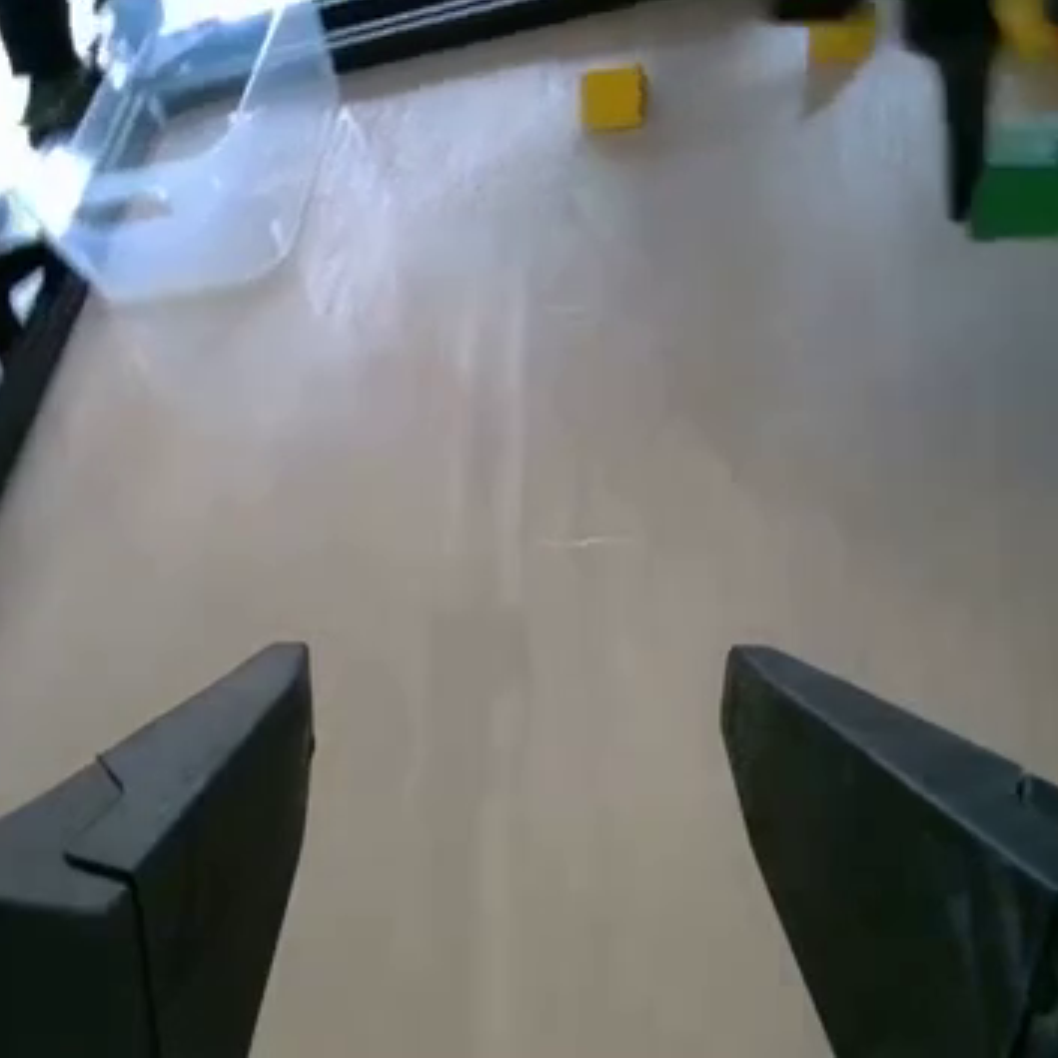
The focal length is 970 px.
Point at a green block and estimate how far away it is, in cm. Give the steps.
Pixel: (1026, 205)
Edges: (1026, 124), (1026, 238)
Apparent size = 238 - 124 = 114 px
Physical size ≈ 3.8 cm
Depth = focal length * physical size / apparent size = 970 * 3.8 / 114 = 32.3 cm
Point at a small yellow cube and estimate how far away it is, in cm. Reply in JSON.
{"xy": [612, 85], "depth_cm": 48.4}
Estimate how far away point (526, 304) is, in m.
0.443
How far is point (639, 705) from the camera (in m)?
0.324
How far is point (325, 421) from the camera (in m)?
0.441
